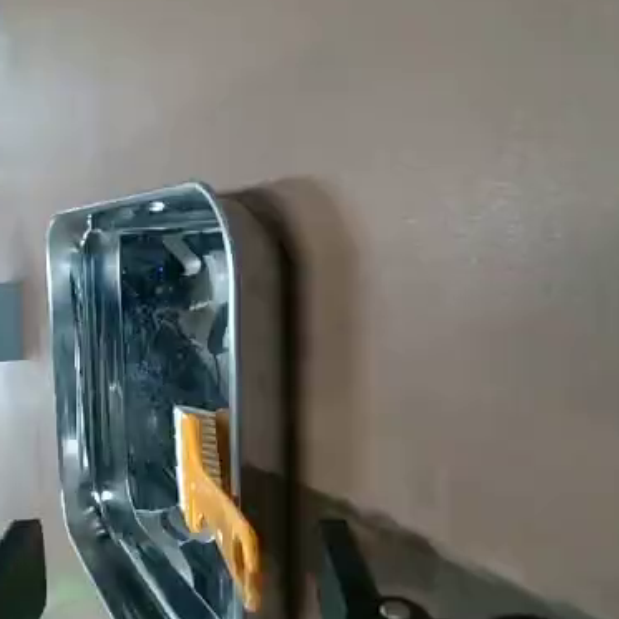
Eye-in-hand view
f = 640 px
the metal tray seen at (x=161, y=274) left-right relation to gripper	left
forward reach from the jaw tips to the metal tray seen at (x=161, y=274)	13.6 cm
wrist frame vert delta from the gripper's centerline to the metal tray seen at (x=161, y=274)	up: 5.5 cm
